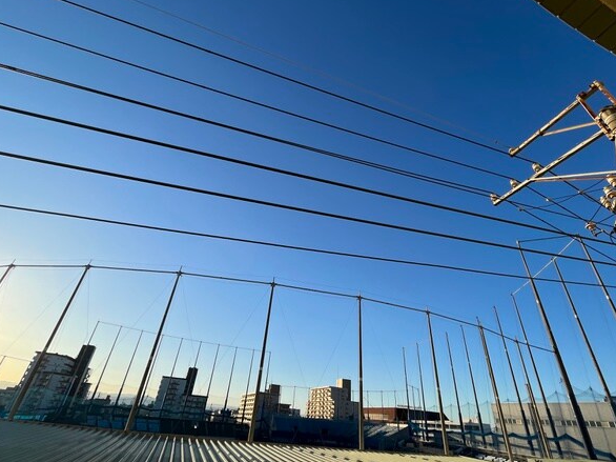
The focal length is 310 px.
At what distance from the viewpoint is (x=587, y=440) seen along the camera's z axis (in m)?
25.2

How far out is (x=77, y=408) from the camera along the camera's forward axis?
37602 mm

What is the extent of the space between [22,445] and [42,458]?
148 inches

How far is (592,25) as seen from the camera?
2.89 m

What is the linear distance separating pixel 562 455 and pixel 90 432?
58947 millimetres

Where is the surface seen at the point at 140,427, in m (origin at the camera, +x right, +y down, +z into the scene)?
(-23.40, 27.57, 42.91)

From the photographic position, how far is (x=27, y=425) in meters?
22.8

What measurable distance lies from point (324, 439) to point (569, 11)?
71.3 meters

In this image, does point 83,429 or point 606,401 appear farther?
point 606,401

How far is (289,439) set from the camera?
58.1 m

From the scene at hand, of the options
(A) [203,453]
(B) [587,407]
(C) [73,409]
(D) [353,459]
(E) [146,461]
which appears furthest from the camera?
(B) [587,407]

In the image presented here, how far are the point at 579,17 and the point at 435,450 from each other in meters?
64.2

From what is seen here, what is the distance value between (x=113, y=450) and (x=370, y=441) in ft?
178

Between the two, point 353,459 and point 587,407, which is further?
point 587,407

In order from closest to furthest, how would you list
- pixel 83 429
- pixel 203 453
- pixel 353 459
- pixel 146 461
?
pixel 146 461
pixel 203 453
pixel 353 459
pixel 83 429

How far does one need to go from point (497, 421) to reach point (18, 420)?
7196 cm

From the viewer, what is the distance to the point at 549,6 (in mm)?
2932

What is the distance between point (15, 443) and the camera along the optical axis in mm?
13939

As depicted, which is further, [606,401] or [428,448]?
[428,448]

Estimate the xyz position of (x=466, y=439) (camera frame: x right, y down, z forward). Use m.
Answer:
(30.54, 40.16, 58.07)

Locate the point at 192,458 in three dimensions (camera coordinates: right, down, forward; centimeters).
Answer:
(-508, 1008, 1354)

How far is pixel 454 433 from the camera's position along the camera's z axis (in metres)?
63.3

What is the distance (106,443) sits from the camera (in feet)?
53.5
